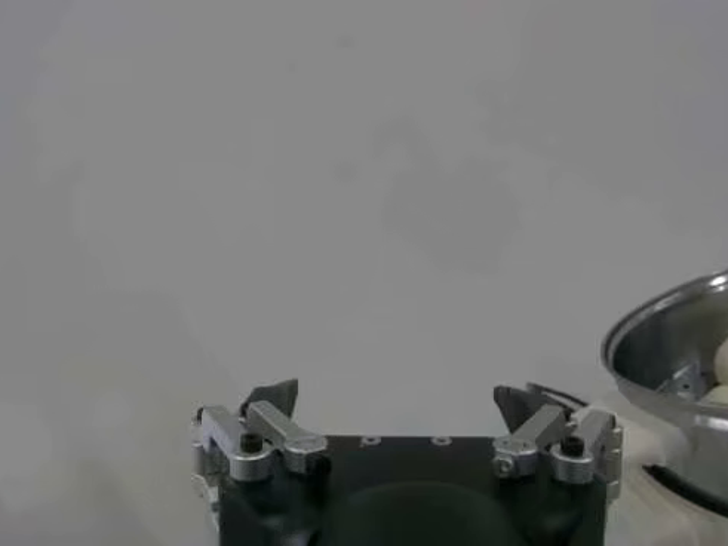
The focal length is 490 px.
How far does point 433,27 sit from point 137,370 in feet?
2.074

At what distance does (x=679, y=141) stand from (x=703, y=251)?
154mm

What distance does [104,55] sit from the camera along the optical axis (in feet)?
2.302

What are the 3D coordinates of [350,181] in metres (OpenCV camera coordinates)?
(-0.019, -0.125, 0.679)

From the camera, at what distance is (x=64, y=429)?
687mm

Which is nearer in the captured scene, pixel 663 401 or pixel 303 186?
pixel 663 401

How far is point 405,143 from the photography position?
67.5 cm

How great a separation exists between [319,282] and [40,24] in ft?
1.787

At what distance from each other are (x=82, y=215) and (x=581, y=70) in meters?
0.724

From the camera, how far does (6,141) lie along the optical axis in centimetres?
70.0

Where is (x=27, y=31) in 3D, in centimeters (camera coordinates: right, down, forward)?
(-48.2, -34.4, 70.4)

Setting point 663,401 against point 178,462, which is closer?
point 663,401

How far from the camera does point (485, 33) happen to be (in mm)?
674

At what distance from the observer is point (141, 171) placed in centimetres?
69.2

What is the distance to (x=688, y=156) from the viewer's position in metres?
0.663

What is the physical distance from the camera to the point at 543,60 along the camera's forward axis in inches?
26.29

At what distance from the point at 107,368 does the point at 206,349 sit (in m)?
0.144

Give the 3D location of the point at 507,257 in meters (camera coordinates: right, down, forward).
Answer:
(0.197, -0.021, 0.669)

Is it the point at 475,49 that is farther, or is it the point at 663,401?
the point at 475,49

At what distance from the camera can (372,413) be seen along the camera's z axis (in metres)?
0.682

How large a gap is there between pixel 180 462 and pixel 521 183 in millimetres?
610
